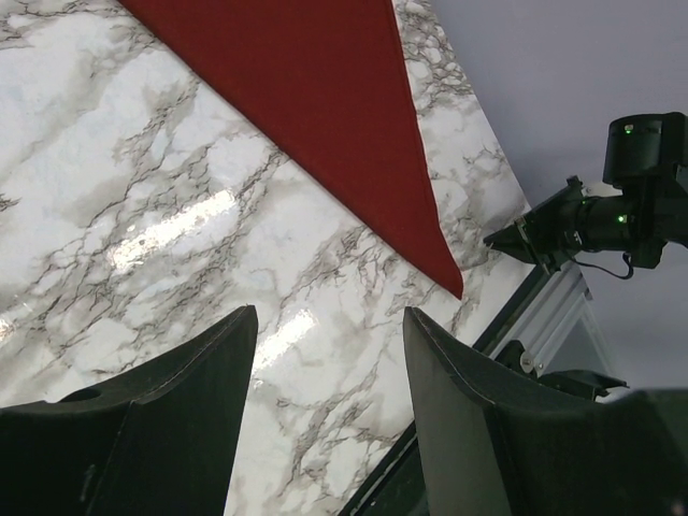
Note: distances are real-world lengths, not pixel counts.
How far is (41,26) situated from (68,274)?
19.2 cm

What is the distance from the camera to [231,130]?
0.394 m

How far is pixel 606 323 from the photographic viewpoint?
0.699 meters

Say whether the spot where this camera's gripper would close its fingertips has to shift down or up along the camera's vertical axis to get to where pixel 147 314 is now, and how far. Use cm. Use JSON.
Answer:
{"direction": "down", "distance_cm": 2.2}

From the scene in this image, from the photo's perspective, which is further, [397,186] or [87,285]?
[397,186]

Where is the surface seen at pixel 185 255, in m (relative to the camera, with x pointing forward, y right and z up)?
(0.356, -0.137, 0.007)

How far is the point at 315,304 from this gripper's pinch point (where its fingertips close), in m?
0.272

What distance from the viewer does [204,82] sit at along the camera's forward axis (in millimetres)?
386

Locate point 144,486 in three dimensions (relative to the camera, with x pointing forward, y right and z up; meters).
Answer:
(0.069, -0.034, -0.037)

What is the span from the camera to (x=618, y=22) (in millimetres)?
485

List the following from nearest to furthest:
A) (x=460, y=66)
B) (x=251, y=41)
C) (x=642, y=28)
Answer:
(x=251, y=41), (x=642, y=28), (x=460, y=66)

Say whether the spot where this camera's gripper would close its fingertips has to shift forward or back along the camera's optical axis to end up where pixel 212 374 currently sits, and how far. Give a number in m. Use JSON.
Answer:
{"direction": "back", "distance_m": 0.048}

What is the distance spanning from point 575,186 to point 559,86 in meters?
0.166

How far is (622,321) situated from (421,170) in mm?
442

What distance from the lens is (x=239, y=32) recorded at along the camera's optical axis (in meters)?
0.409

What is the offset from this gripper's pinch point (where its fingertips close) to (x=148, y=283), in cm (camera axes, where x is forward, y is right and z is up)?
(18.8, -15.3, 0.3)

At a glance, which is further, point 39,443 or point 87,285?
point 87,285

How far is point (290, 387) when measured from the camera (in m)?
0.393

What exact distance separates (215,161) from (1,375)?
226 mm

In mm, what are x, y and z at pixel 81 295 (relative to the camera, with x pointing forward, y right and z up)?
(310, -198, -24)

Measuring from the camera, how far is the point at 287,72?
43.3 centimetres

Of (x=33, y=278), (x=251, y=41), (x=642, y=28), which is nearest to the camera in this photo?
(x=33, y=278)

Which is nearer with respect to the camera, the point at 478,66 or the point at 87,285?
the point at 87,285

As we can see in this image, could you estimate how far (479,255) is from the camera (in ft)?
1.865

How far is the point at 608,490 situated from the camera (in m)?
0.039

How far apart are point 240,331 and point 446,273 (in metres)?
0.414

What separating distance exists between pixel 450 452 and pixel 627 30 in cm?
59.0
